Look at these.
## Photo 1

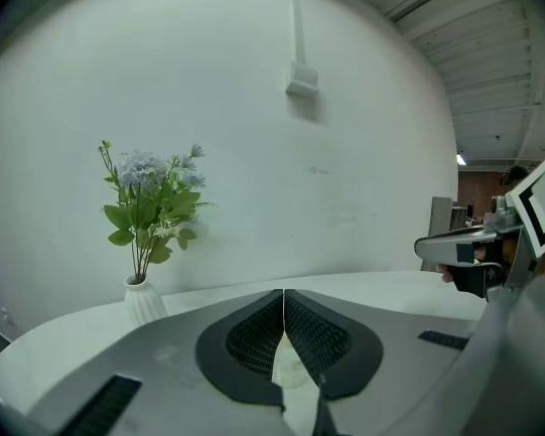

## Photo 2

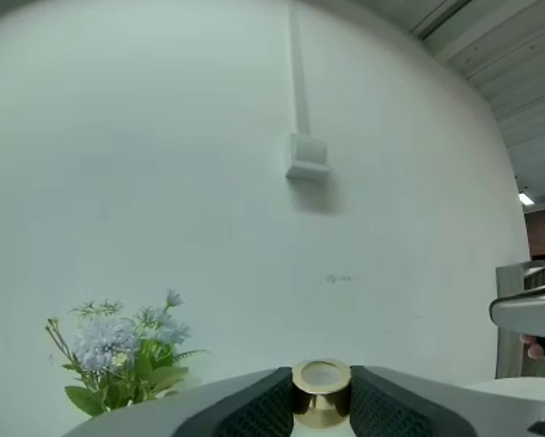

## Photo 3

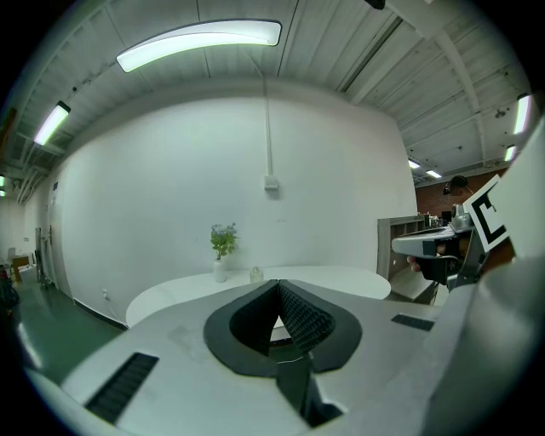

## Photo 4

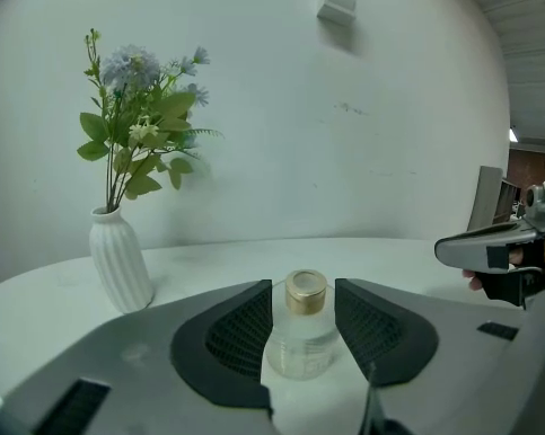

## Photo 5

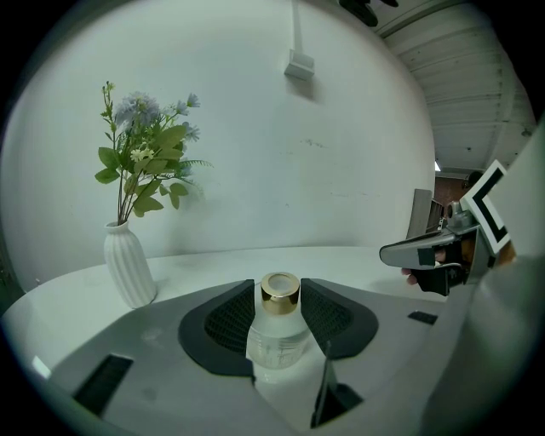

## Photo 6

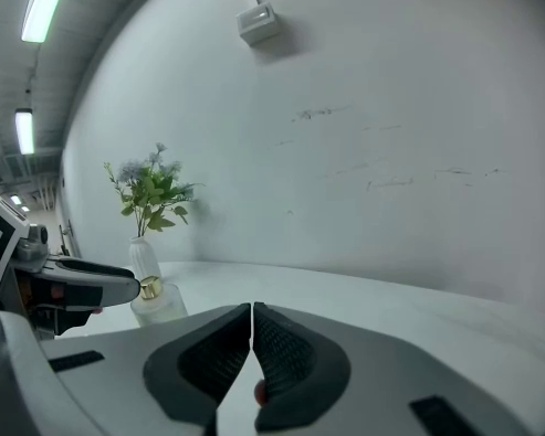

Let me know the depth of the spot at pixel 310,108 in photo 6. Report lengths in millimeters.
285 mm
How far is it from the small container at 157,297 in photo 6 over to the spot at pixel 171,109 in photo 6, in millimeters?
518 mm
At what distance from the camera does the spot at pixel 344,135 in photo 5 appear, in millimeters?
359 mm
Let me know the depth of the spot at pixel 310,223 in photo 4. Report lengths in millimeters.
382 mm
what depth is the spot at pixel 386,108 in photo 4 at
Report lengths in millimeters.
317 mm
